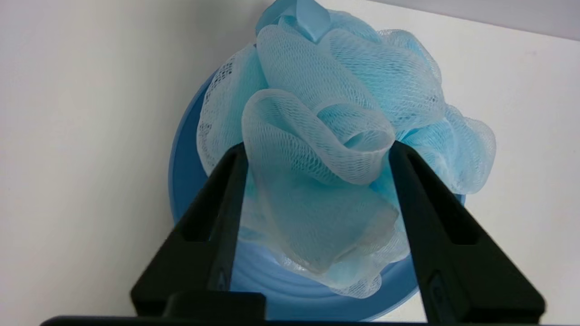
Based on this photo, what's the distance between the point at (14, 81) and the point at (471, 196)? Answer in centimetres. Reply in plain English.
A string stretched from the point at (14, 81) to the point at (471, 196) would measure 36 centimetres.

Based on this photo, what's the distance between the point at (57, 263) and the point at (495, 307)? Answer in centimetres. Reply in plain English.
A string stretched from the point at (57, 263) to the point at (495, 307) would measure 26 centimetres.

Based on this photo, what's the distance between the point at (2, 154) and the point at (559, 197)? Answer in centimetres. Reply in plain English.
A string stretched from the point at (2, 154) to the point at (559, 197) would measure 44 centimetres.

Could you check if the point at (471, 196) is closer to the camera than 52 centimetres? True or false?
true

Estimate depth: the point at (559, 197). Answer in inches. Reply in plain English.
The point at (559, 197) has a depth from the camera of 10 inches.

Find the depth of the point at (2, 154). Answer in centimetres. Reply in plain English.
The z-distance from the camera to the point at (2, 154) is 21 centimetres.

